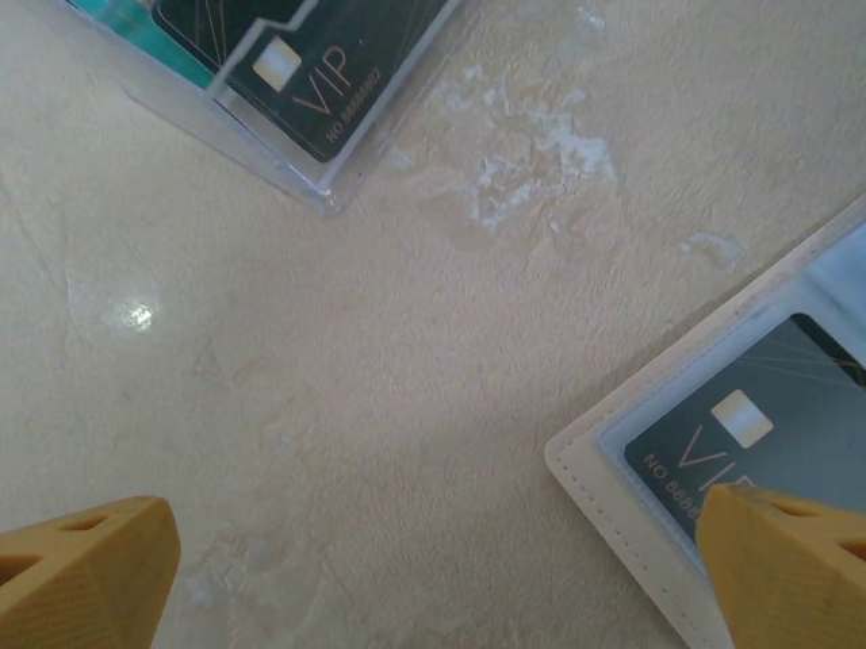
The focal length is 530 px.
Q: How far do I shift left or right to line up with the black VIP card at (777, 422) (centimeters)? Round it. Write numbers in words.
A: Right eight centimetres
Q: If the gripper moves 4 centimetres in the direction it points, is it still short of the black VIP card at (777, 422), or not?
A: Nope
